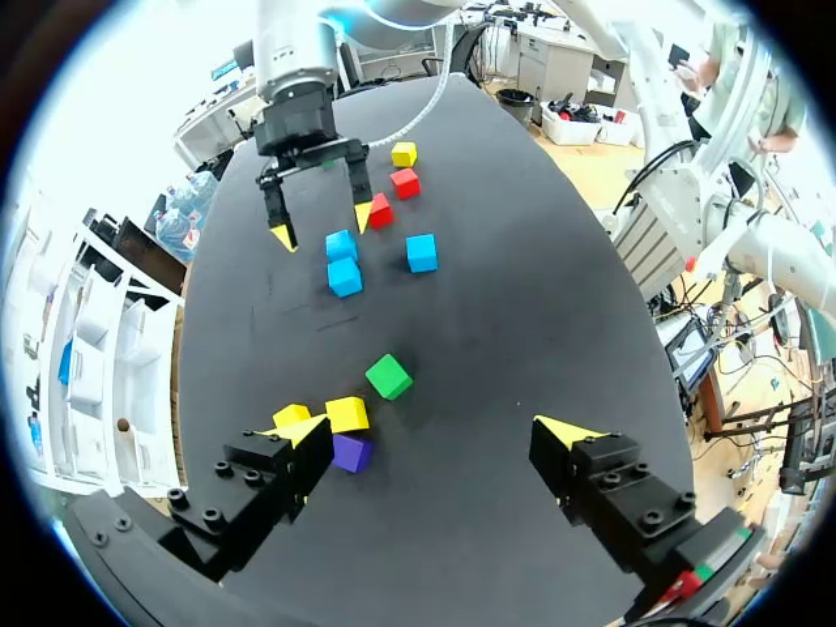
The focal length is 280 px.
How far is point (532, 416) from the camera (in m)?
0.245
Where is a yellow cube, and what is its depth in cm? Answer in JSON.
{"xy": [405, 153], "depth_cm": 36.2}
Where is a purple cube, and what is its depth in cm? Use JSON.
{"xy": [353, 453], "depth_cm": 22.2}
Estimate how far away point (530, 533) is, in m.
0.199
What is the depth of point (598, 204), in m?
1.284
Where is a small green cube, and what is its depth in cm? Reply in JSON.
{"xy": [389, 379], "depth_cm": 24.6}
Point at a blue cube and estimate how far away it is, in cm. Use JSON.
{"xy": [422, 255], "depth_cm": 28.9}
